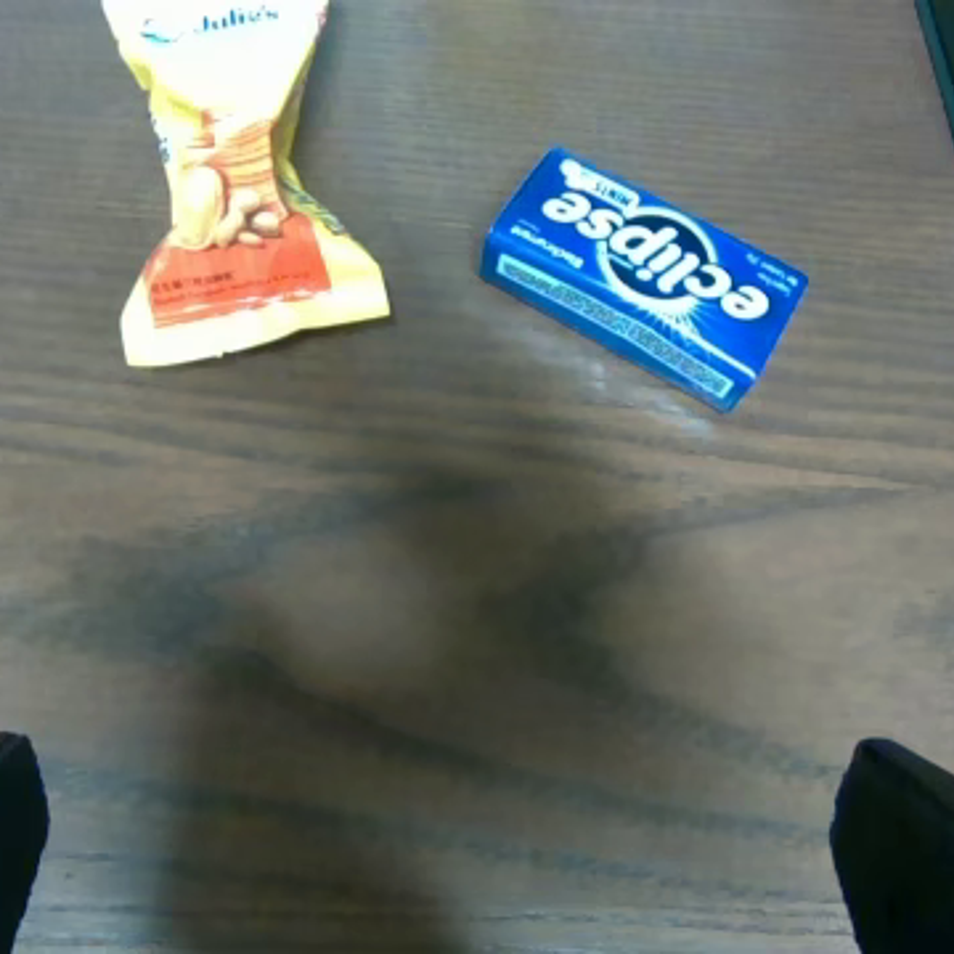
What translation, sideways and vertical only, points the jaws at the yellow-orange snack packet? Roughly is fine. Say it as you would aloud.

left: forty-two millimetres and up: twenty-four millimetres

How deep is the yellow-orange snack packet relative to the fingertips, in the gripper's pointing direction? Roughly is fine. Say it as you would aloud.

one hundred forty millimetres

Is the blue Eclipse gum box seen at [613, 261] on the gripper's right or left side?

right

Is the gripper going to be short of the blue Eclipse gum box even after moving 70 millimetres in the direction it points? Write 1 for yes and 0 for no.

1

